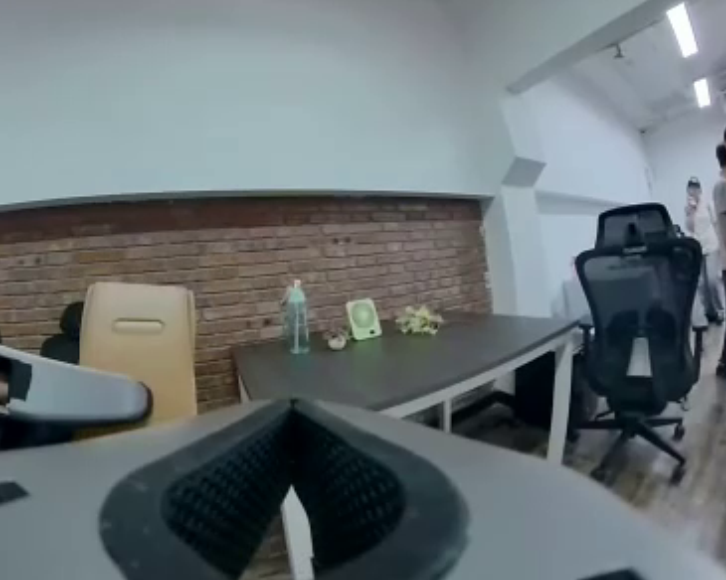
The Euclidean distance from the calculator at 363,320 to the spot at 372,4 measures 2.014 meters.
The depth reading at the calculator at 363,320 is 1.272 meters.
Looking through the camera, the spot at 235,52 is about 1.089 meters away.
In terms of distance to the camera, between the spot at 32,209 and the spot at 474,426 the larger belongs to the spot at 474,426.
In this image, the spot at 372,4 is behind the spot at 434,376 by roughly 0.716 meters.
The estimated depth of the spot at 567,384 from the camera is 1.158 meters.
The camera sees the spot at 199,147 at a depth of 1.036 meters.
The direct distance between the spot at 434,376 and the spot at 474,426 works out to 1.339 meters.
